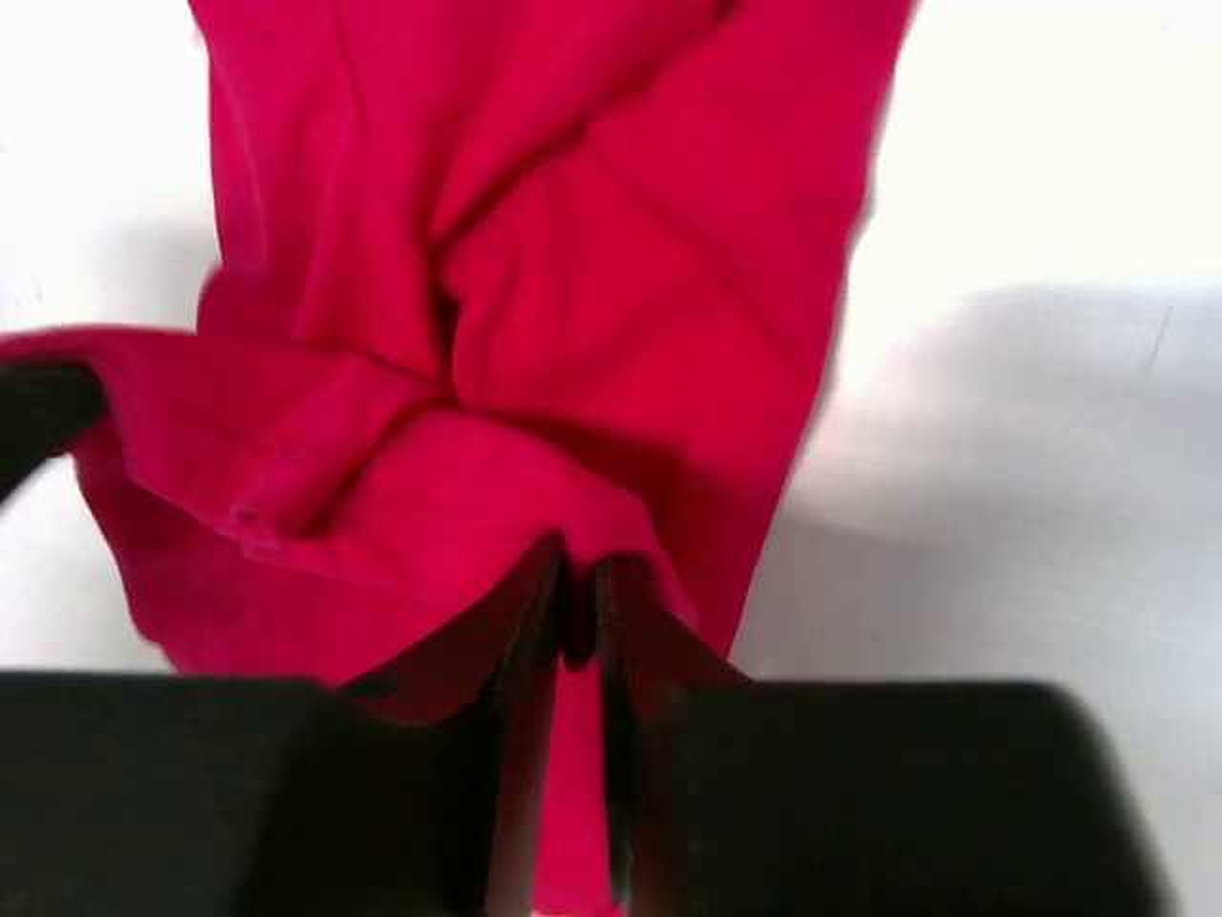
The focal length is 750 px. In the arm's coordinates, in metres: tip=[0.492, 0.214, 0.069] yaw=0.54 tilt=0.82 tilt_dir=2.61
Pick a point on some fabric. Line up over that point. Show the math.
Fabric: pixel (516, 363)
Spot straight below the gripper: (580, 552)
Error right in the picture ≈ -0.039 m
Error up in the picture ≈ 0.035 m
Picture right, in the arm's axes = (cos(yaw), sin(yaw)) = (cos(0.54), sin(0.54)) = (0.858, 0.514)
Picture up, in the arm's axes = (-sin(yaw), cos(yaw)) = (-0.514, 0.858)
Move = error right * picture right + error up * picture up = -0.039 * (0.858, 0.514) + 0.035 * (-0.514, 0.858) = (-0.051, 0.010) m
New position = tip + move = (0.492, 0.214) + (-0.051, 0.010) = (0.441, 0.224) m
Length of the move = sqrt((-0.051)^2 + 0.010^2) = 0.052 m
Lined up to begin with (within 0.02 m)? 0.052 >= 0.02, so no
